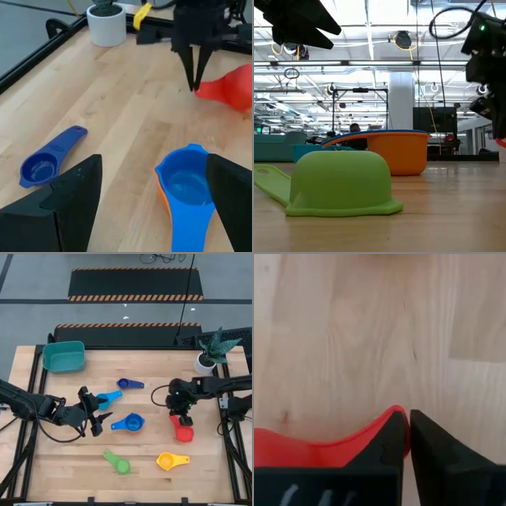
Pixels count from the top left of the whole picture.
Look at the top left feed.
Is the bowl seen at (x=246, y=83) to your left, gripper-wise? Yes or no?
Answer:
No.
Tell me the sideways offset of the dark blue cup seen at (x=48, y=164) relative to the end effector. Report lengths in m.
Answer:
0.139 m left.
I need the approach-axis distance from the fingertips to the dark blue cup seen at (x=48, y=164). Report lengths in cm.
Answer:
Approx. 20.3 cm.
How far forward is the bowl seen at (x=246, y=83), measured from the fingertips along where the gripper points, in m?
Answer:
Approx. 0.268 m.
